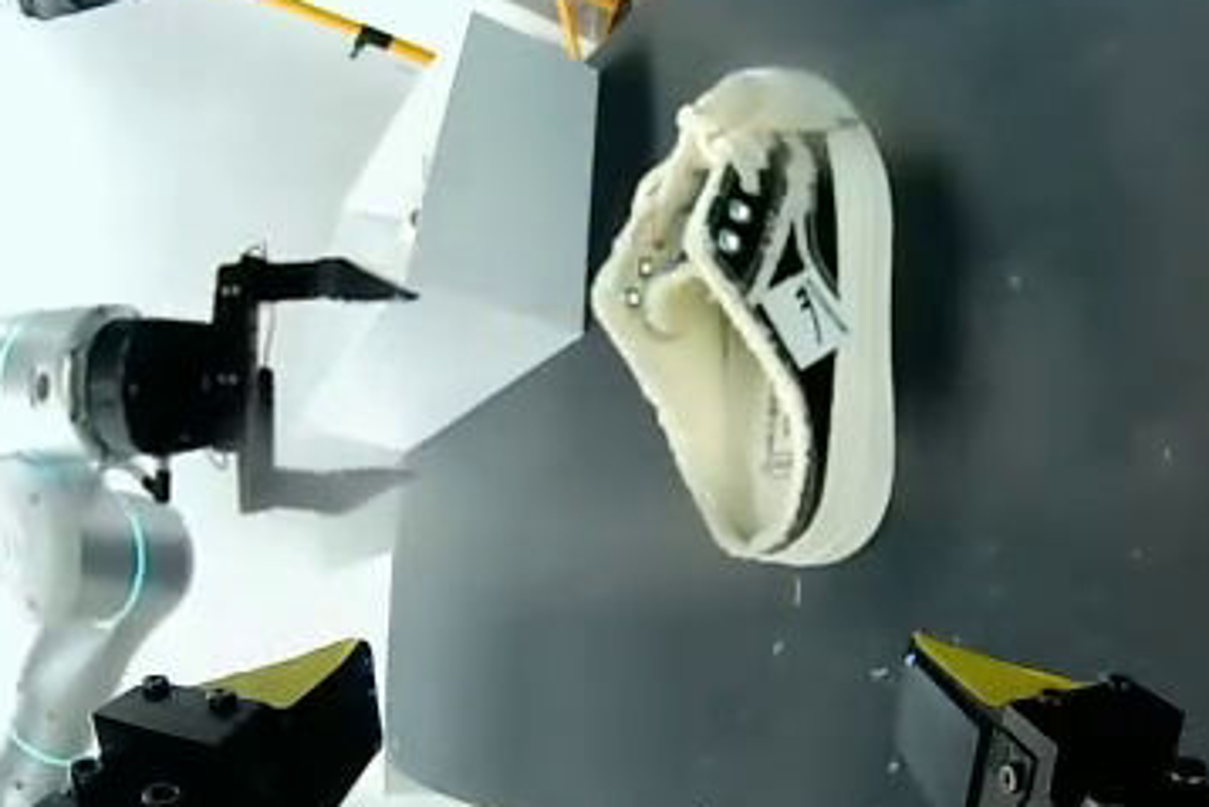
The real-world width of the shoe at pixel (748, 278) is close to 130 mm.
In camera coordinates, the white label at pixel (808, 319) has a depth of 283 mm.
